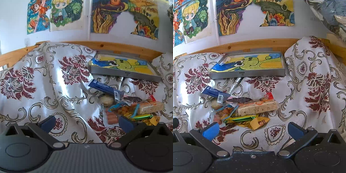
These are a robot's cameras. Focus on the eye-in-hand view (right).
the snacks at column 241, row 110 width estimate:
4 centimeters.
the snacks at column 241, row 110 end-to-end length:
13 centimeters.
